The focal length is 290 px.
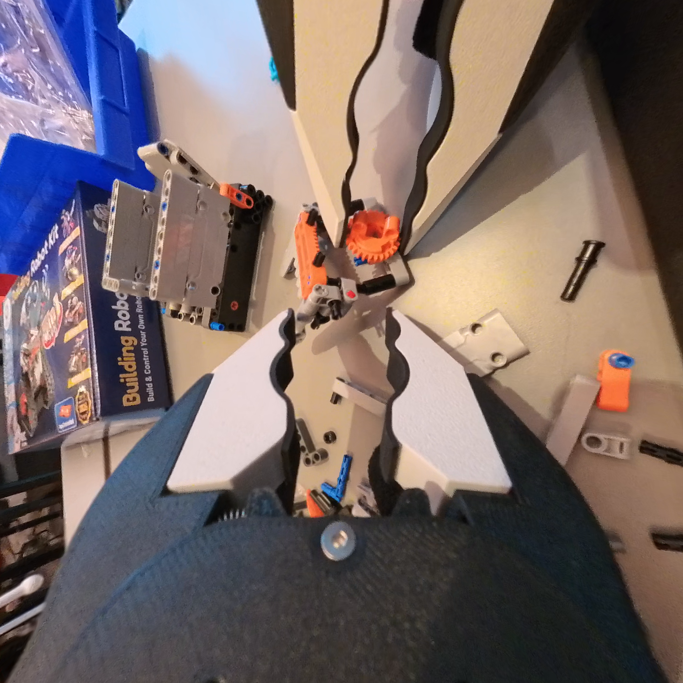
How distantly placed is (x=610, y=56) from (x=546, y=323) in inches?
4.07

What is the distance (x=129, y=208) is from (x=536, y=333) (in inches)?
10.15

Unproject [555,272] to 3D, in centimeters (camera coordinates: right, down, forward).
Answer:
(9.3, -3.0, 12.4)

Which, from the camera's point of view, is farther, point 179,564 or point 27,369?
point 27,369

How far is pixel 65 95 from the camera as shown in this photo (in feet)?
0.962

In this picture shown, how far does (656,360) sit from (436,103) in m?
0.154

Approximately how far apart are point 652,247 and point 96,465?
0.548 meters

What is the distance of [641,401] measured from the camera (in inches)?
4.32

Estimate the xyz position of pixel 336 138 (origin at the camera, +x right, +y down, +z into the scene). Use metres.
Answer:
(-0.002, -0.074, 0.105)

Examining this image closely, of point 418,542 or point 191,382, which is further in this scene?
point 191,382

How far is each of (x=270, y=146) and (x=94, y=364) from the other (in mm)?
225

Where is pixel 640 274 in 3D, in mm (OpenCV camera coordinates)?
(115, -26, 111)

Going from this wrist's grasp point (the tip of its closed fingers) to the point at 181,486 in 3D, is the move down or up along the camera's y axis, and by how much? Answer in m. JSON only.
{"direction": "down", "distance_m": 0.046}

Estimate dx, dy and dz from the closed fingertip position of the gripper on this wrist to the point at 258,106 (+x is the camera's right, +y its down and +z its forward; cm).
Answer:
(-6.5, -16.8, 7.3)

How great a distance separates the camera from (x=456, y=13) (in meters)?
0.079

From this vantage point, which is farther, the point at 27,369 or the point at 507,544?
the point at 27,369

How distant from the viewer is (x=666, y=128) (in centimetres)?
9.8

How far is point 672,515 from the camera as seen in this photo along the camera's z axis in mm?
105

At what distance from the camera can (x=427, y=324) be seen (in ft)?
0.503

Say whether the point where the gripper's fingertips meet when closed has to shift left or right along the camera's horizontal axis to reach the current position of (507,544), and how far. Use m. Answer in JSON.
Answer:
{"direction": "right", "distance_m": 0.030}

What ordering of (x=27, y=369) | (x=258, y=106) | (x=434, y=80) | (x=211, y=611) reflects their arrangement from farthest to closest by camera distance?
(x=27, y=369) > (x=258, y=106) > (x=434, y=80) > (x=211, y=611)

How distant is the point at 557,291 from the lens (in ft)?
0.407

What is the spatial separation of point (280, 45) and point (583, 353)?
0.155m

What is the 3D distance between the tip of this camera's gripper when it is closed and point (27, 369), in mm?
412

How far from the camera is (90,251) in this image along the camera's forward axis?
0.837ft

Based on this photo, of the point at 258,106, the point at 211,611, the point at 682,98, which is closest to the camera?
the point at 211,611

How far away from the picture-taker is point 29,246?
33.8 centimetres
